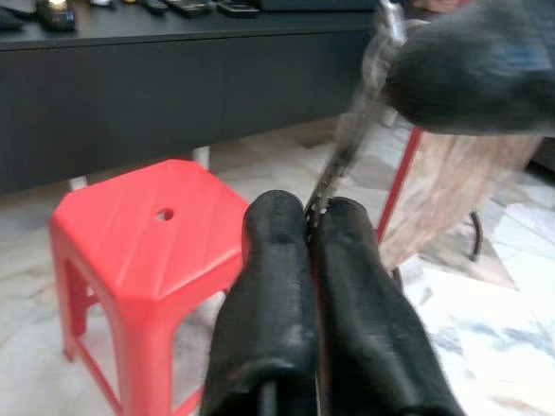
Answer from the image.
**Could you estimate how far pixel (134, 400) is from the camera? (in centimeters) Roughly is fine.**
62cm.

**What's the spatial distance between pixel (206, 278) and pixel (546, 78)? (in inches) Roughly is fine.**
20in.

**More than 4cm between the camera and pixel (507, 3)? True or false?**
True.

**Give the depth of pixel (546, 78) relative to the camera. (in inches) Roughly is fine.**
3in.

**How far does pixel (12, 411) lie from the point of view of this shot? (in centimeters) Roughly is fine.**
78cm.

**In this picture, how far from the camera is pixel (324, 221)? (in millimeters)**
88mm.

